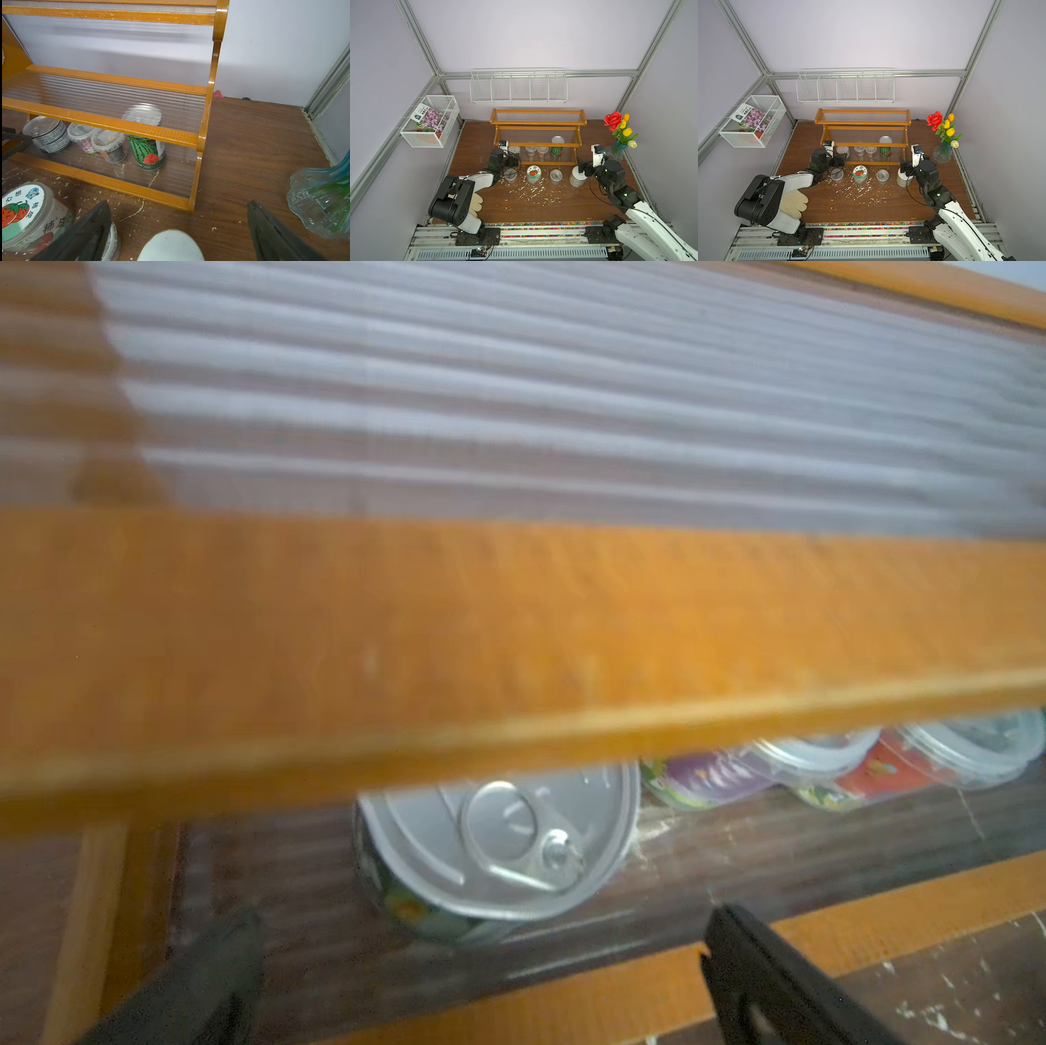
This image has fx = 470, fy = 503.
sideways offset the silver pull-tab can located at <500, 846> vs gripper
Answer:
Right 0.5 cm.
I need the approach-axis distance from the fingertips to the purple-labelled cup located at <707, 773>.
Answer:
6.8 cm.
How far ahead of the fingertips, along the approach axis, is the silver pull-tab can located at <500, 846>?
Answer:
1.7 cm.
How far to the side of the end effector does the purple-labelled cup located at <707, 773> lie?
Answer:
Right 8.0 cm.
